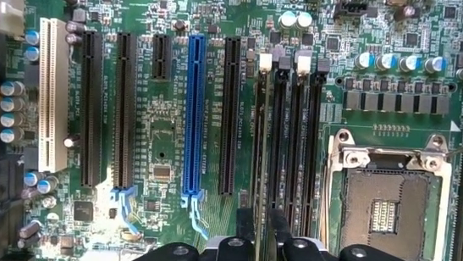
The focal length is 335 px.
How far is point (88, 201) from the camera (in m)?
0.200
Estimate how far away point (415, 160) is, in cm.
19.4
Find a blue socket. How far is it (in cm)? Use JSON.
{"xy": [193, 113], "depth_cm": 19.0}
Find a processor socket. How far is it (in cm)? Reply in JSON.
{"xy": [383, 209], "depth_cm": 19.7}
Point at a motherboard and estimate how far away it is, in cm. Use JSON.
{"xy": [159, 147], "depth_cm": 19.8}
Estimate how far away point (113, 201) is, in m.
0.194
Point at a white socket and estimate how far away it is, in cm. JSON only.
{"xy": [53, 95], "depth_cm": 18.2}
